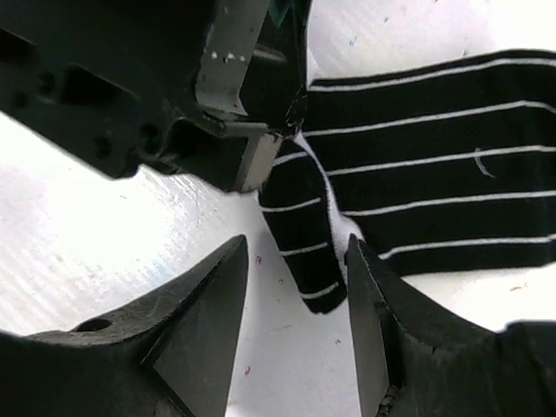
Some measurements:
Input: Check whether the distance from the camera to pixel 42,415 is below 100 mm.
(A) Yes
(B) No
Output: (A) Yes
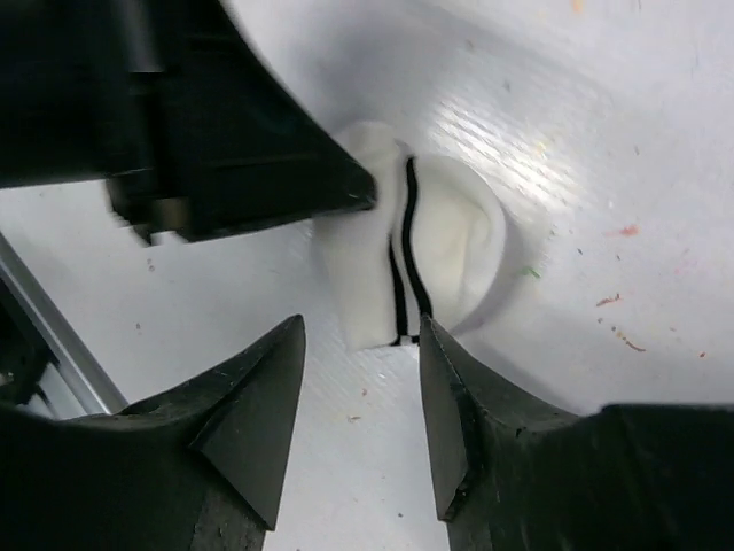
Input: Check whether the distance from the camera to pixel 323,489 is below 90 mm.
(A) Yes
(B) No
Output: (B) No
